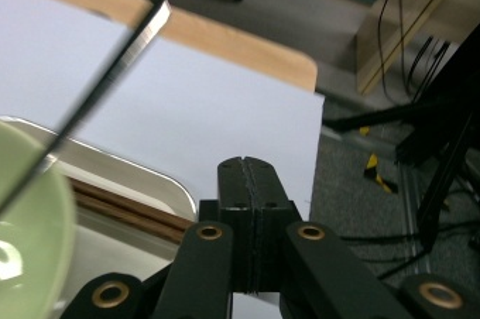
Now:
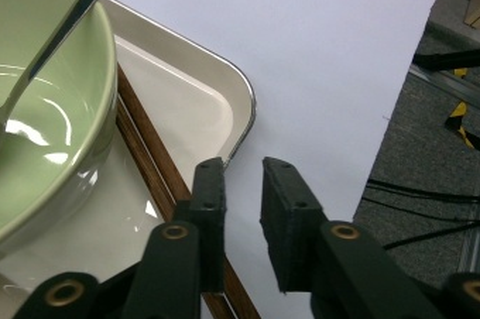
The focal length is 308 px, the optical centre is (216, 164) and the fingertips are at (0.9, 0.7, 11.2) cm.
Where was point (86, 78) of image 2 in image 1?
[40, 212]
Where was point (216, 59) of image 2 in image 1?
[158, 176]
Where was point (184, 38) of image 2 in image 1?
[127, 161]
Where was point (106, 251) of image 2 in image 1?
out of view
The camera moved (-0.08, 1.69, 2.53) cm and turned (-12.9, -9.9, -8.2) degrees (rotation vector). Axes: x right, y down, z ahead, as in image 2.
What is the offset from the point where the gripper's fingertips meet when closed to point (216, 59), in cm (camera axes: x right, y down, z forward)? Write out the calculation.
In image 1: (158, 176)
Lens distortion: small
Corrected for the turn = (158, 176) rotated by (12.9, 9.9, 8.2) degrees = (215, 102)
Shift in y = 102 - 59 = 43 px
Pixels from centre = 102 - 164 = -62 px
Depth = (focal length * move down - pixels from centre * move ahead) / shift = (308 * 1.69 - (-62) * 2.53) / 43 = (520.52 - (-156.86)) / 43 = 677.38 / 43 = 15.8 cm
Right of the camera = (x - centre x) * depth / focal length = (216 - 216) * 15.8 / 308 = 0.0 cm
Down from the camera = (y - centre y) * depth / focal length = (59 - 164) * 15.8 / 308 = -5.4 cm
From the fingertips = (right, down, depth) - fingertips = (0.0, -5.4, 15.8) - (0.9, 0.7, 11.2) = (-0.9, -6.1, 4.6) cm
Between the fingers? no
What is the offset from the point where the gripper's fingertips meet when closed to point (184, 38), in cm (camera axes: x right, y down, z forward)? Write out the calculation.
In image 1: (127, 161)
Lens distortion: small
Corrected for the turn = (127, 161) rotated by (12.9, 9.9, 8.2) degrees = (187, 83)
Shift in y = 83 - 38 = 45 px
Pixels from centre = 83 - 164 = -81 px
Depth = (focal length * move down - pixels from centre * move ahead) / shift = (308 * 1.69 - (-81) * 2.53) / 45 = (520.52 - (-204.93)) / 45 = 725.45 / 45 = 16.1 cm
Right of the camera = (x - centre x) * depth / focal length = (184 - 216) * 16.1 / 308 = -1.7 cm
Down from the camera = (y - centre y) * depth / focal length = (38 - 164) * 16.1 / 308 = -6.6 cm
From the fingertips = (right, down, depth) - fingertips = (-1.7, -6.6, 16.1) - (0.9, 0.7, 11.2) = (-2.6, -7.3, 4.9) cm
Between the fingers? no
